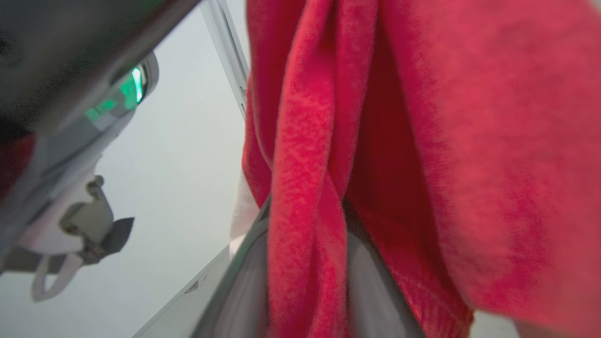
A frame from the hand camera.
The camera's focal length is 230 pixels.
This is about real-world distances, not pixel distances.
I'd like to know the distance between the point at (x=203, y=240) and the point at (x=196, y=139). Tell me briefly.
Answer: It comes to 27.4 cm.
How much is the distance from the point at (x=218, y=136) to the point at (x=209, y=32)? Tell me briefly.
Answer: Somewhere around 26.2 cm.
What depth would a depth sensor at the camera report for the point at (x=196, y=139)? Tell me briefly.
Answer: 57.9 cm, roughly.
